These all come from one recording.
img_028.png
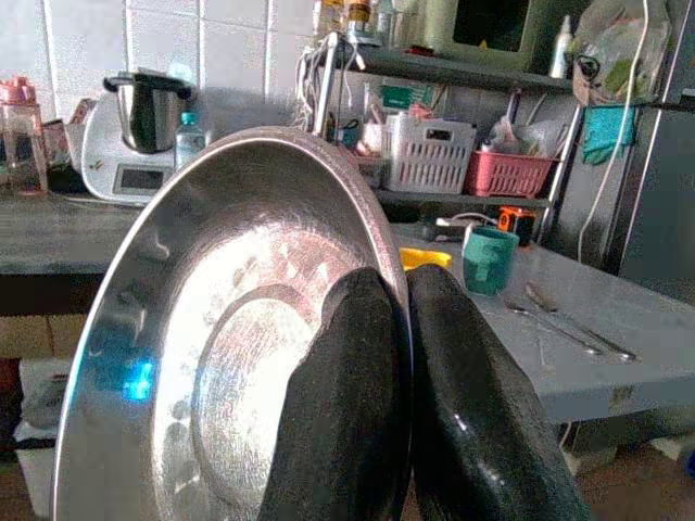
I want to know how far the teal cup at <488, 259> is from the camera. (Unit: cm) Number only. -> 65.1
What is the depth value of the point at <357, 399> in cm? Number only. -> 6.0
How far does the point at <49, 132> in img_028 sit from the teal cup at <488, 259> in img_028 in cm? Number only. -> 111.5
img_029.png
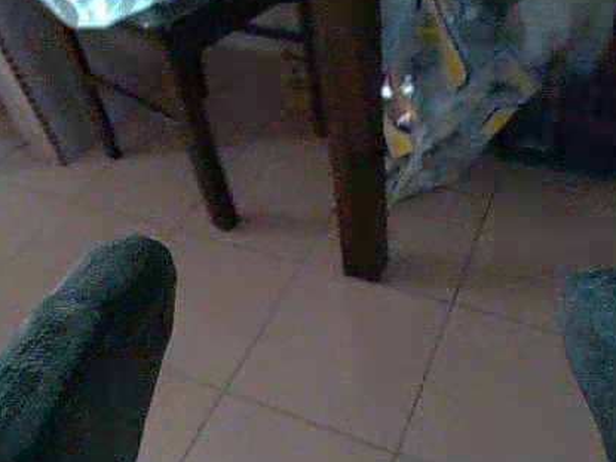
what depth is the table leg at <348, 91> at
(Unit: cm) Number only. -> 78.0
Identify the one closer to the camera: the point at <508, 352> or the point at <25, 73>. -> point at <508, 352>
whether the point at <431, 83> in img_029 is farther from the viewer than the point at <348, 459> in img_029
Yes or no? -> Yes
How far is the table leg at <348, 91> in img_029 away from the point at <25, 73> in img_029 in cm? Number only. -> 76.8
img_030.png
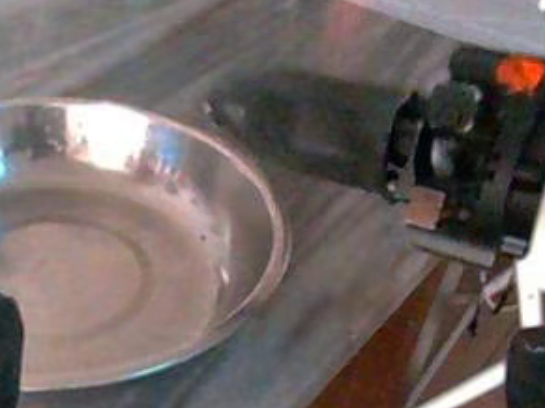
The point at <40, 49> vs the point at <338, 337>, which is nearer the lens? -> point at <338, 337>
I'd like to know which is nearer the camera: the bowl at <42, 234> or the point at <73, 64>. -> bowl at <42, 234>
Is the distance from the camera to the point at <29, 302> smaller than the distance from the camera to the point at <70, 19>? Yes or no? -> Yes
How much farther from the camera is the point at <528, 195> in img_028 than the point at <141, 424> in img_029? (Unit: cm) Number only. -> 119.0
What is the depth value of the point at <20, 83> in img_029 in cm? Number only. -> 122.6
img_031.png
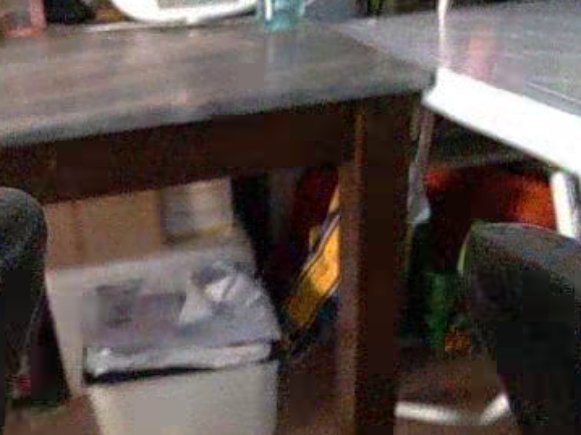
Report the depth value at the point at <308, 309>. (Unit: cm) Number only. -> 121.3
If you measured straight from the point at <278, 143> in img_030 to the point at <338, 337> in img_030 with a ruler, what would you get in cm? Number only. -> 7.1
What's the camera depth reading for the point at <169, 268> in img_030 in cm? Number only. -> 27.3
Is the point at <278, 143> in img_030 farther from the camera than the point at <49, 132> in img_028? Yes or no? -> No
